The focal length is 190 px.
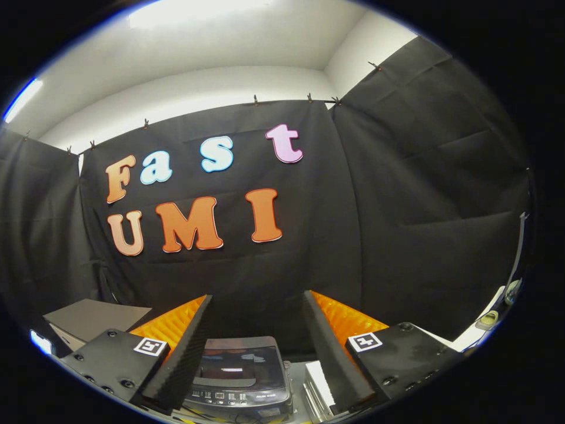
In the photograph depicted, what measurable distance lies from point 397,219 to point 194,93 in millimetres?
2327

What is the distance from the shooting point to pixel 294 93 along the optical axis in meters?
1.847

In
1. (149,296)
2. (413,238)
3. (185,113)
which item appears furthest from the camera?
(185,113)

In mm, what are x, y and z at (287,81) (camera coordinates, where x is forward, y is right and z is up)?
(1868, 131, 1856)

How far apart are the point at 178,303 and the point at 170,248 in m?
0.420

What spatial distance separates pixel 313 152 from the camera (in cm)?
110.3

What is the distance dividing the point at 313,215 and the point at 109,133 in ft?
7.460

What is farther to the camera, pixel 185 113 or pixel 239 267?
pixel 185 113

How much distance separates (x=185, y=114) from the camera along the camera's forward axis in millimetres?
1092

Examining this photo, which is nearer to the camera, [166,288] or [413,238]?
[413,238]

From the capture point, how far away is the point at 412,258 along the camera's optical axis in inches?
30.43

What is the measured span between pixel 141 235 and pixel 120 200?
0.349 meters

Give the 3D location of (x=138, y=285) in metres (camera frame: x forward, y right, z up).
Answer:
(0.938, -0.957, -0.566)

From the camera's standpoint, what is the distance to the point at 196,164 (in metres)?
1.021

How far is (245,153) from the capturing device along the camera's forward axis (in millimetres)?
1049

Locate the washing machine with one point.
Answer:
(239, 374)

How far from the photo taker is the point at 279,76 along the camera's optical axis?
186.6cm

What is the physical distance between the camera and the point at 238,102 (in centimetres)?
118.8
